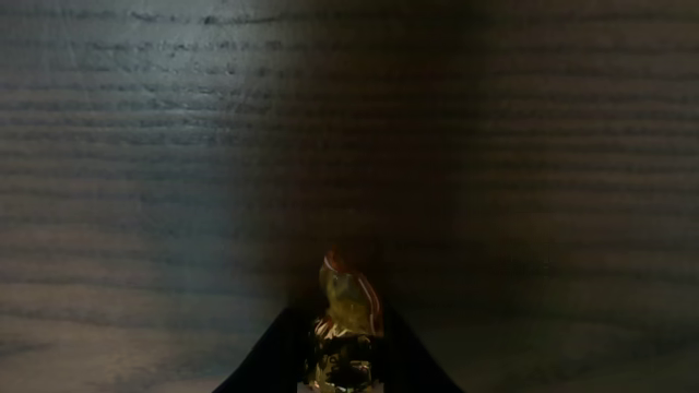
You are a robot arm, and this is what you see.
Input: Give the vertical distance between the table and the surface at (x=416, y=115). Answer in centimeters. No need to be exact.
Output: ~0 cm
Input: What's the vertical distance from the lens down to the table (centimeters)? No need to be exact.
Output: ~8 cm
